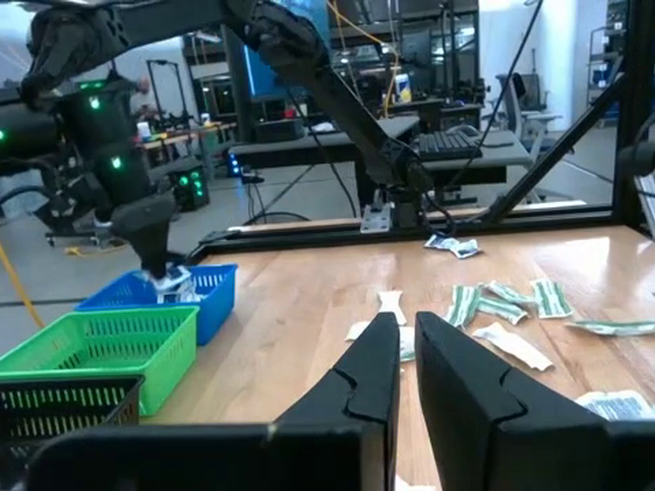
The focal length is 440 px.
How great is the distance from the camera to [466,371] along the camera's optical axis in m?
0.071

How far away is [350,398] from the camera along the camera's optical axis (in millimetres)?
63

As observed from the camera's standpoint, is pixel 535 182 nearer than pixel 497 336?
No

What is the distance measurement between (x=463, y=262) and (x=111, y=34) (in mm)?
503

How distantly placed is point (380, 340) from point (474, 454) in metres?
0.028

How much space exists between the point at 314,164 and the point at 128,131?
0.768m

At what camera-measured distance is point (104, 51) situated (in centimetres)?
44.1

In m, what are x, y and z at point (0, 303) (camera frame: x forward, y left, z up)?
(2.728, 1.917, -0.343)

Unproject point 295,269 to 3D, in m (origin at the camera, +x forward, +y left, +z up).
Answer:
(0.688, 0.048, -0.037)

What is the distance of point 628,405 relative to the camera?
0.310 meters

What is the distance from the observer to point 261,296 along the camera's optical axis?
1.994 feet

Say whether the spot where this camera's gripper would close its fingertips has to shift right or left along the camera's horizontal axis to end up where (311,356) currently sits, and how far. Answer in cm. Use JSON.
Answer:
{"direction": "left", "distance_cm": 3.4}

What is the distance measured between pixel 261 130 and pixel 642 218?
36.57 inches

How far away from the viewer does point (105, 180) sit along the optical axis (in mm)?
452

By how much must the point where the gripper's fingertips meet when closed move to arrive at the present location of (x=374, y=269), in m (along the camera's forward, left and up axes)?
(0.538, -0.052, -0.015)

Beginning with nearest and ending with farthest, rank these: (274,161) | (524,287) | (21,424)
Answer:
1. (21,424)
2. (524,287)
3. (274,161)

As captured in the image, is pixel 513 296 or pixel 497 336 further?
pixel 513 296

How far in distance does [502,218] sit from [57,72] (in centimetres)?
64.7

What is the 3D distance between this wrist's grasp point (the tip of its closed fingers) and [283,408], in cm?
29.8

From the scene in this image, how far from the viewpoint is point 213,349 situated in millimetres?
486

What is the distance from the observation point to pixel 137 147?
1.540 ft

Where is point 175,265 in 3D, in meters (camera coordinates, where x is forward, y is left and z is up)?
(0.540, 0.180, -0.024)

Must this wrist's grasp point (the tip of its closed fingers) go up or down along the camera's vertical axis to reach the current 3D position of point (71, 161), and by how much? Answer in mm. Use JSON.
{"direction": "up", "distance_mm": 101}

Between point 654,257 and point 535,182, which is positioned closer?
point 654,257

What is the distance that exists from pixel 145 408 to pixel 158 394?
0.018m

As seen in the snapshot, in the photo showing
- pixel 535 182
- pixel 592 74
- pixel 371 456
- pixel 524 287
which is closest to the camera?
pixel 371 456

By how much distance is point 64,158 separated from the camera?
443 mm
